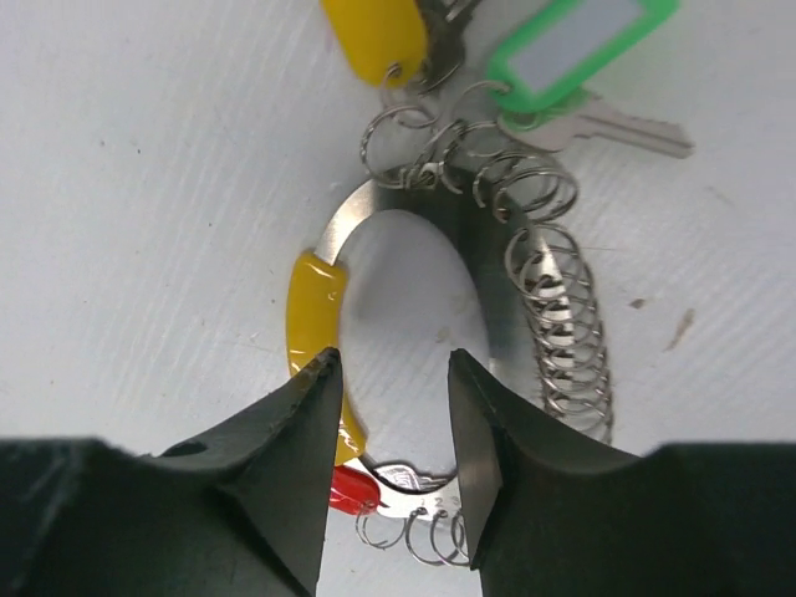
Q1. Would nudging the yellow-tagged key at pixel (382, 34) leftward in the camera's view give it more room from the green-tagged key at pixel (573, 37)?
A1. Yes.

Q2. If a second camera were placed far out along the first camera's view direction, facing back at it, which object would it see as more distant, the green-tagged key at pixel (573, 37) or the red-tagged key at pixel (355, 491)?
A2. The green-tagged key.

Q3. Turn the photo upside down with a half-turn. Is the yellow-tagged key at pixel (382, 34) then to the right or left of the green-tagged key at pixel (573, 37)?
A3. Right.

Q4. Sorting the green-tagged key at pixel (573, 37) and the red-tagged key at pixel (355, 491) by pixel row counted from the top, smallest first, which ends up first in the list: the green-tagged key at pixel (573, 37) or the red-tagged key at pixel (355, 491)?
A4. The green-tagged key.

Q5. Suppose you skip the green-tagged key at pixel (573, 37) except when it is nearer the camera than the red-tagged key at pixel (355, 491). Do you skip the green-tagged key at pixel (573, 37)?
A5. No.

